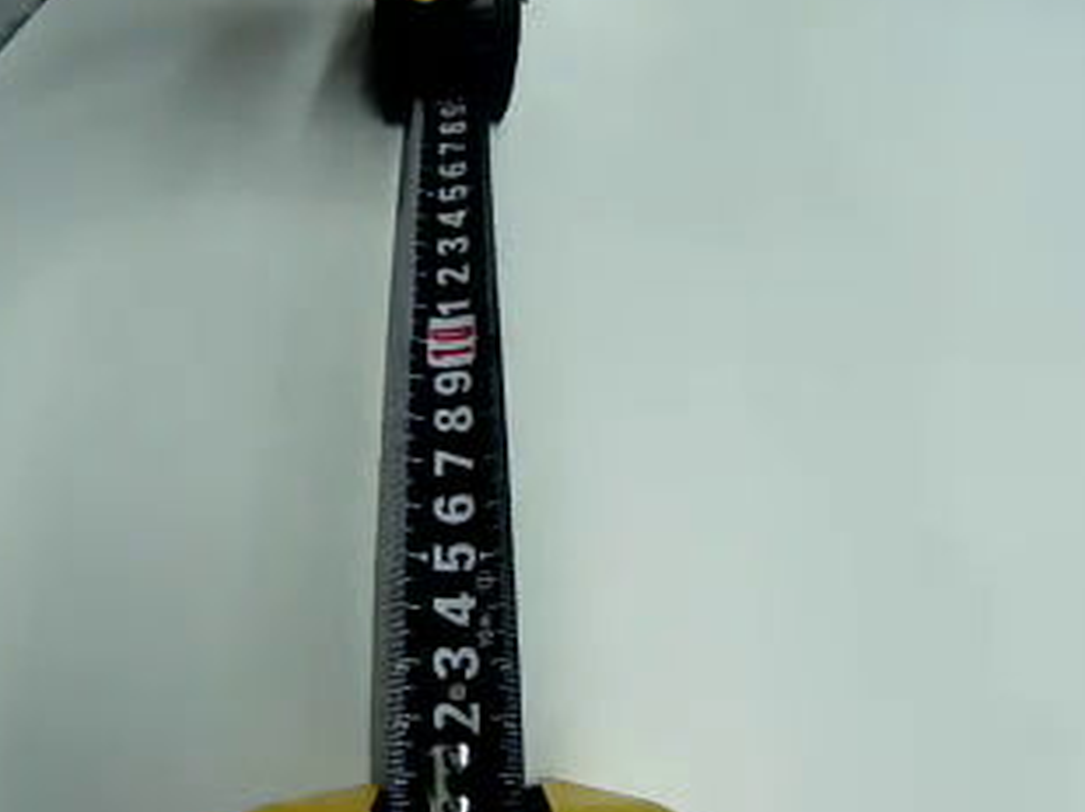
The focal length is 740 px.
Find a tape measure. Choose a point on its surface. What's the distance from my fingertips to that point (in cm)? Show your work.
Where the fingertips would meet: at (460, 776), depth ≈ 12.5 cm
Tape measure: at (453, 743), depth ≈ 11.7 cm
Forward = object depth − fingertip depth = 11.7 − 12.5 = -0.8 cm
Right of the fingertips ≈ -0.1 cm
Down from the fingertips ≈ -1.0 cm
Distance = √(forward² + right² + down²) = √((-0.8)² + (-0.1)² + (-1.0)²) = 1.3 cm
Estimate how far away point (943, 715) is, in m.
0.123
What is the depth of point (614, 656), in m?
0.136
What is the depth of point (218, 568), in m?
0.148
